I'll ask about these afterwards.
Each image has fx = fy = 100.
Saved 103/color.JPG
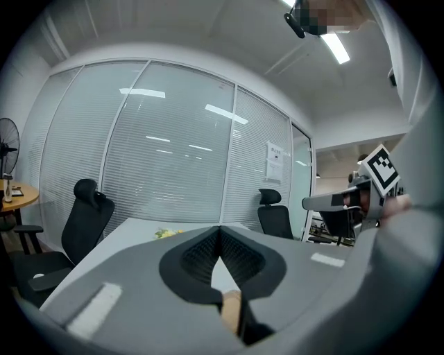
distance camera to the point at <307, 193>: 70.0 in.
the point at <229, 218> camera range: 39.0 in.
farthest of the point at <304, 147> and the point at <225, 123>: The point at <304, 147>.
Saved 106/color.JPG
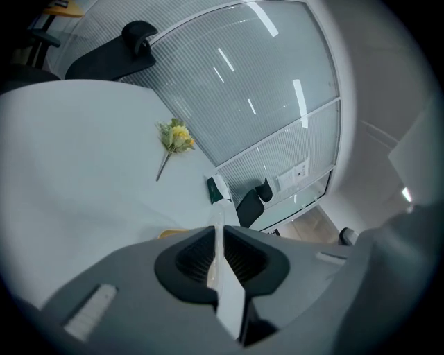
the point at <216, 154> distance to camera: 34.5 in.
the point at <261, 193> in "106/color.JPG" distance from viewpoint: 42.7 in.
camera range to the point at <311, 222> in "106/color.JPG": 160.1 in.
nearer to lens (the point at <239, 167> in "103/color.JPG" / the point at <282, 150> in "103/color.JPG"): The point at <239, 167> in "103/color.JPG".
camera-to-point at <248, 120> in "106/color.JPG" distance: 29.0 in.
